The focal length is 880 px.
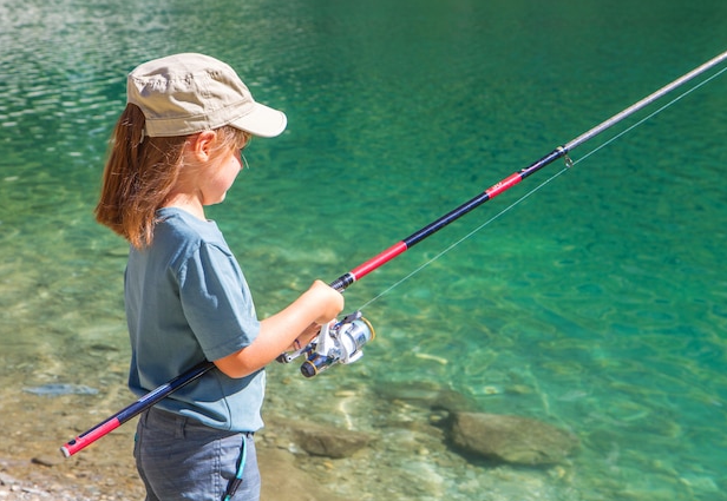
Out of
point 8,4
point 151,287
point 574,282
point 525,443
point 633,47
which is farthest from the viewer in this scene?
point 8,4

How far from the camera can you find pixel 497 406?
4720 mm

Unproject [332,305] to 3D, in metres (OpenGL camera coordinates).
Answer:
(-0.07, -0.12, -1.97)

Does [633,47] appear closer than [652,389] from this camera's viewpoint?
No

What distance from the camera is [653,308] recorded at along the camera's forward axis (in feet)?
19.4

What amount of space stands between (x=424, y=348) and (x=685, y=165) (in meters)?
4.68

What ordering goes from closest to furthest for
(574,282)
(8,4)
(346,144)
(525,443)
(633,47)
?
1. (525,443)
2. (574,282)
3. (346,144)
4. (633,47)
5. (8,4)

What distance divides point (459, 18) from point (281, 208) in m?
14.8

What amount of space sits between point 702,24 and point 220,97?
18.4 meters

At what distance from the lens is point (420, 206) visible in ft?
26.1

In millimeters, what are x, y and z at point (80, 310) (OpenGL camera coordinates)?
(-1773, -378, -5529)

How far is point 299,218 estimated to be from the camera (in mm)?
7548

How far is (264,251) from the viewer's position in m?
6.72

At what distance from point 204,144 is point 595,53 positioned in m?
14.4

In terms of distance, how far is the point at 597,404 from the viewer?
15.5 ft

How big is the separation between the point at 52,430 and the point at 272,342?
250cm

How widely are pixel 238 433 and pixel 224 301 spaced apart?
345 mm

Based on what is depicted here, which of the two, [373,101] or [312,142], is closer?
[312,142]

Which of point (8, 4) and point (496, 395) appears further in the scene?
point (8, 4)

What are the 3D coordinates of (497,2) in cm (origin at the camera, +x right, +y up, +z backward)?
(371, 687, -2443)

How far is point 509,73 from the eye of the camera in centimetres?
1361

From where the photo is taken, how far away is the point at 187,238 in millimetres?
1733

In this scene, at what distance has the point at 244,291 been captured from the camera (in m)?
1.82
